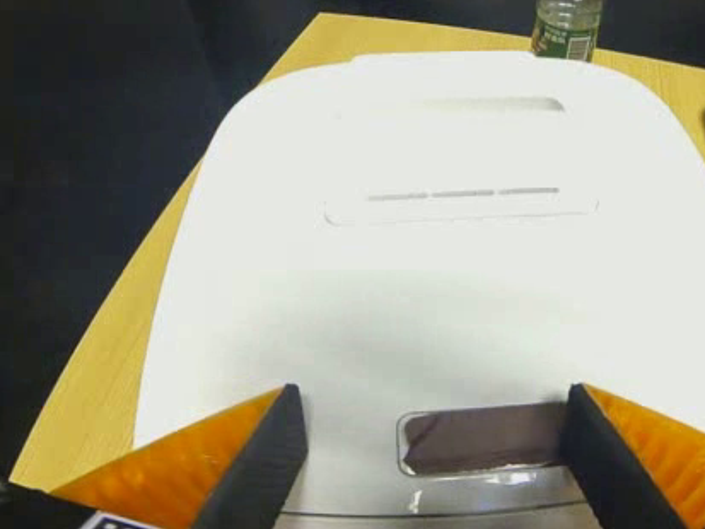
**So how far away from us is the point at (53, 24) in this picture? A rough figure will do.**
496 mm

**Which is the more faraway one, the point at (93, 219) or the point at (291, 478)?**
The point at (93, 219)

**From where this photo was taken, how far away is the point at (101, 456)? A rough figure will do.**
306 mm

